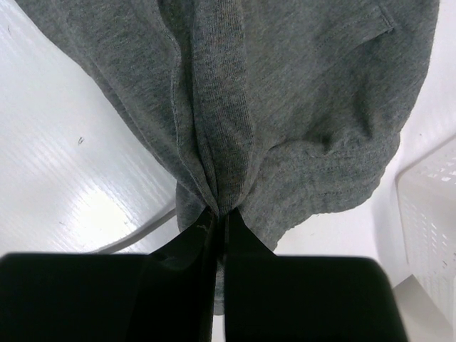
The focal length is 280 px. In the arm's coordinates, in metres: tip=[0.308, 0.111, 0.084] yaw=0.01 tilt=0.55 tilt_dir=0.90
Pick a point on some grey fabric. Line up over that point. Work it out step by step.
Grey fabric: pixel (273, 105)
Where the gripper would land: (184, 154)
Gap right in the picture: about 0.049 m
Gap up in the picture: about 0.044 m
Picture right, in the arm's axes = (cos(yaw), sin(yaw)) = (cos(0.01), sin(0.01)) = (1.000, 0.010)
Picture up, in the arm's axes = (-sin(yaw), cos(yaw)) = (-0.010, 1.000)
Move = gap right * picture right + gap up * picture up = 0.049 * (1.000, 0.010) + 0.044 * (-0.010, 1.000) = (0.049, 0.044) m
Goal = tip + move = (0.308, 0.111) + (0.049, 0.044) = (0.357, 0.155) m
Length of the move = sqrt(0.049^2 + 0.044^2) = 0.066 m
Lined up to begin with (within 0.02 m)? 0.066 >= 0.02, so no
